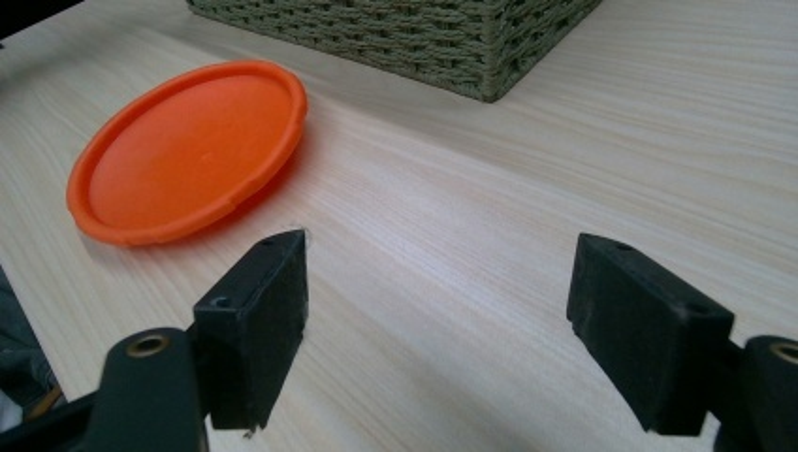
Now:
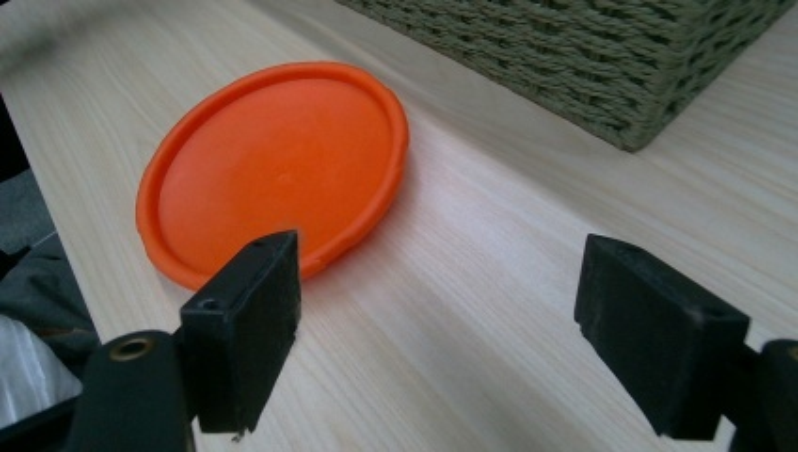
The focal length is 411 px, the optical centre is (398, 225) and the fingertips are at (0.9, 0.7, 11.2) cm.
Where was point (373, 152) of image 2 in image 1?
[279, 122]
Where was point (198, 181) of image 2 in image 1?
[127, 167]
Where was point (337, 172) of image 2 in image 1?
[250, 143]
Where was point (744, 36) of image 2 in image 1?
[562, 15]
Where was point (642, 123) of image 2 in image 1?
[488, 71]
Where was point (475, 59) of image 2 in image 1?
[367, 54]
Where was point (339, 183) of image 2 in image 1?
[252, 151]
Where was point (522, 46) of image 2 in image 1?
[396, 32]
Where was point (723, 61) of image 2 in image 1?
[552, 34]
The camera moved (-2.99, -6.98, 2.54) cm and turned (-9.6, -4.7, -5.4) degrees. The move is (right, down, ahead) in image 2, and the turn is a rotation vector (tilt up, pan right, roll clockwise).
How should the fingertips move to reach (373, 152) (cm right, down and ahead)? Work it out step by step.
In image 1: (279, 122)
Lens distortion: small
Without the rotation = (279, 122) rotated by (9.6, 4.7, 5.4) degrees = (323, 38)
Parallax in y = 38 - 152 = -114 px
Pixels from centre = 38 - 225 = -187 px
Depth = (focal length · move down - pixels from centre · move ahead) / parallax = (411 · (-6.98) - (-187) · 2.54) / (-114) = (-2868.78 - (-474.98)) / (-114) = -2393.8 / (-114) = 21.0 cm
Right of the camera = (x - centre x) · depth / focal length = (373 - 398) · 21.0 / 411 = -1.3 cm
Down from the camera = (y - centre y) · depth / focal length = (152 - 225) · 21.0 / 411 = -3.7 cm
From the fingertips = (right, down, depth) - fingertips = (-1.3, -3.7, 21.0) - (0.9, 0.7, 11.2) = (-2.2, -4.4, 9.8) cm
Is that point where the fingertips would close? no
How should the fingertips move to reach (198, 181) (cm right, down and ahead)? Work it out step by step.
In image 1: (127, 167)
Lens distortion: small
Without the rotation = (127, 167) rotated by (9.6, 4.7, 5.4) degrees = (172, 75)
Parallax in y = 75 - 181 = -106 px
Pixels from centre = 75 - 225 = -150 px
Depth = (focal length · move down - pixels from centre · move ahead) / parallax = (411 · (-6.98) - (-150) · 2.54) / (-106) = (-2868.78 - (-381)) / (-106) = -2487.78 / (-106) = 23.5 cm
Right of the camera = (x - centre x) · depth / focal length = (198 - 398) · 23.5 / 411 = -11.4 cm
Down from the camera = (y - centre y) · depth / focal length = (181 - 225) · 23.5 / 411 = -2.5 cm
From the fingertips = (right, down, depth) - fingertips = (-11.4, -2.5, 23.5) - (0.9, 0.7, 11.2) = (-12.3, -3.2, 12.3) cm
Is that point where the fingertips would close? no
